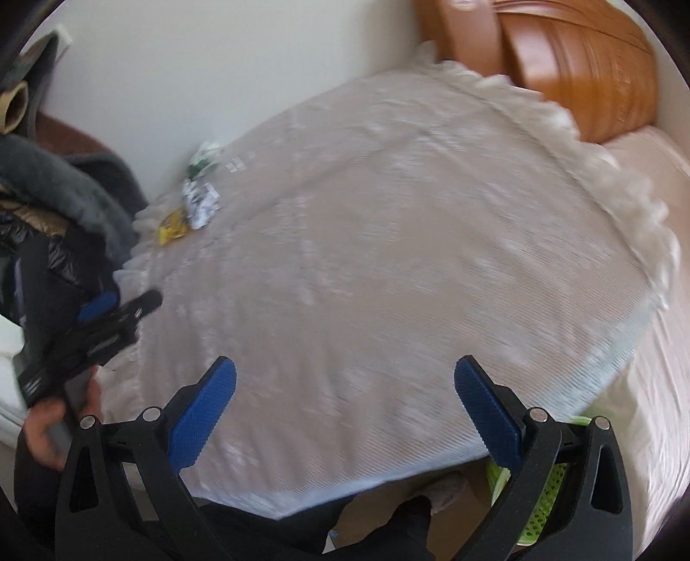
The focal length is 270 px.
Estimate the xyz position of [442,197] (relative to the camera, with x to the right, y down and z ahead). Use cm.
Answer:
(9.2, -8.1, 22.7)

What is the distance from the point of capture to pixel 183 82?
0.326m

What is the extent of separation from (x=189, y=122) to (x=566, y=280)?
2.087 feet

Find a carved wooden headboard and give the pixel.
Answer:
(581, 64)

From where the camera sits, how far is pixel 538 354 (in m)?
0.146

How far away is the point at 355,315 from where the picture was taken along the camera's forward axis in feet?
0.679

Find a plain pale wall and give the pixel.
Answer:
(215, 64)

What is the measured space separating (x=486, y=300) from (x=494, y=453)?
132 mm

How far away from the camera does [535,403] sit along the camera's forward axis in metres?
0.133

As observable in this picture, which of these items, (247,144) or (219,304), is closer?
(219,304)

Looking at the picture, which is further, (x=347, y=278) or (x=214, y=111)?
(x=214, y=111)

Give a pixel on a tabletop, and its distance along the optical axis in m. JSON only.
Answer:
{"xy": [388, 258], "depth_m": 0.219}

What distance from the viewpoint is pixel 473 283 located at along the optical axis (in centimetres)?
18.5

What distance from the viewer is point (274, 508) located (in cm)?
16.4

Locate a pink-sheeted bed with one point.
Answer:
(670, 360)

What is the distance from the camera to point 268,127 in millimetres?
430

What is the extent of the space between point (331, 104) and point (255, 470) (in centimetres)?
52.2

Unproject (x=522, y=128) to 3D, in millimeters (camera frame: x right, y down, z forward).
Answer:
(217, -190, 229)

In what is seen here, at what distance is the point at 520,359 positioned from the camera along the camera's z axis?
150 millimetres

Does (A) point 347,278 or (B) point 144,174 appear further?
(B) point 144,174

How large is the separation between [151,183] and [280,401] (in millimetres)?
578
